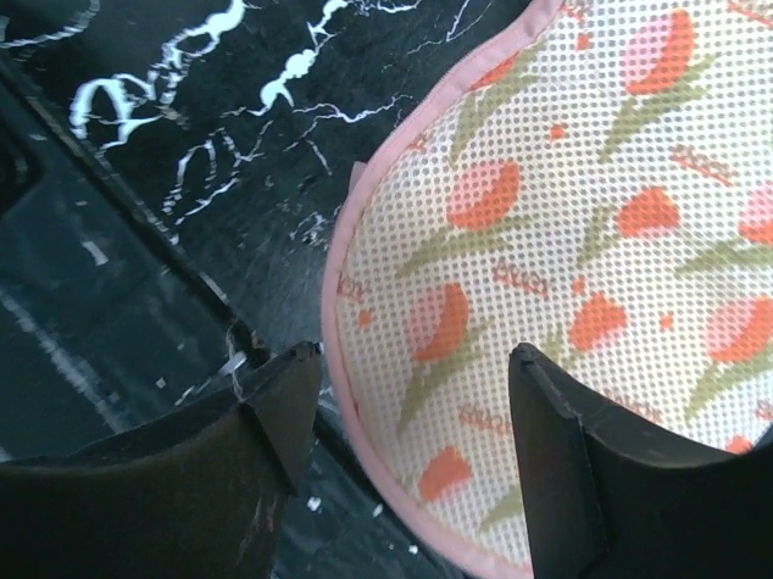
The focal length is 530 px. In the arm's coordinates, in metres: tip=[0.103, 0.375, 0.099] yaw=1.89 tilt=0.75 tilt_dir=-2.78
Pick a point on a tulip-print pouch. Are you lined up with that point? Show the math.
Tulip-print pouch: at (655, 191)
Where the gripper would land, going straight down: (418, 329)
Error right in the picture ≈ 0.082 m
Error up in the picture ≈ 0.048 m
Picture right, in the arm's axes = (cos(yaw), sin(yaw)) = (cos(1.89), sin(1.89)) = (-0.314, 0.949)
Picture up, in the arm's axes = (-sin(yaw), cos(yaw)) = (-0.949, -0.314)
Move = error right · picture right + error up · picture up = 0.082 · (-0.314, 0.949) + 0.048 · (-0.949, -0.314) = (-0.071, 0.063) m
Target = tip + move = (0.103, 0.375) + (-0.071, 0.063) = (0.032, 0.438) m
Length of the move = √((-0.071)² + 0.063²) = 0.095 m
Lined up (within 0.02 m)? 0.095 ≥ 0.02, so no
